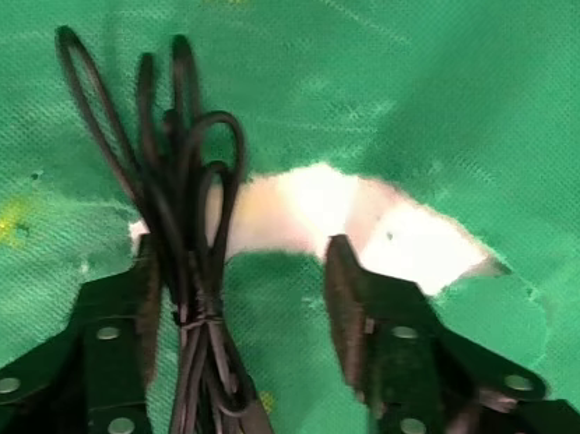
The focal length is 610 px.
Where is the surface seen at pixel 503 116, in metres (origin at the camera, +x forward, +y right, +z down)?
(0.171, 0.055, -0.026)

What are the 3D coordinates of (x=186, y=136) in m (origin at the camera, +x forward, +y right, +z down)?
(0.150, -0.026, -0.020)

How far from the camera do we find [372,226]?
168 mm

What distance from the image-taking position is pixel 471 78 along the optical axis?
0.17 metres

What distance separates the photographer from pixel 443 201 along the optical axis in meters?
0.17

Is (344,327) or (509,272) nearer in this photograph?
(344,327)

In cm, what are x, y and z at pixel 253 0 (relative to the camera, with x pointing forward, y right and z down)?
(15.2, -0.9, -5.3)

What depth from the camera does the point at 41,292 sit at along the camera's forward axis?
0.492 feet

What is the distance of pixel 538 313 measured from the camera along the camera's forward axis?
0.18m

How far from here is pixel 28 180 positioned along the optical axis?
0.477 feet

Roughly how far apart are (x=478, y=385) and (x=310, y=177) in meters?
0.07

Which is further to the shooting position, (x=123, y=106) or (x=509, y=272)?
(x=509, y=272)

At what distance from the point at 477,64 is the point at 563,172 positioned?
3.9 centimetres

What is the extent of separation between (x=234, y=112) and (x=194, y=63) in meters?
0.01

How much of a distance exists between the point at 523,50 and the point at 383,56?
38 mm

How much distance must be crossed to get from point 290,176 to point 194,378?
59 millimetres

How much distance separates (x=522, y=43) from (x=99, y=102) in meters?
0.11

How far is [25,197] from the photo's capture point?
14.6 centimetres

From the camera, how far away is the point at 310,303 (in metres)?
0.17

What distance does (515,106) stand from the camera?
17.1 cm
